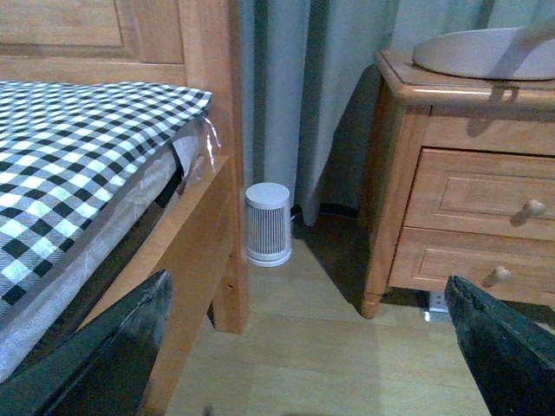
Find the depth of the checked cover at (79, 147). Measure in inches. Number only.
10.1
What's the depth of the spot at pixel (314, 220) in this frame, in inches? Number only.
39.4
distance the nightstand at (460, 217) and the checked cover at (79, 147)
Measure in inches. Number only.
21.8
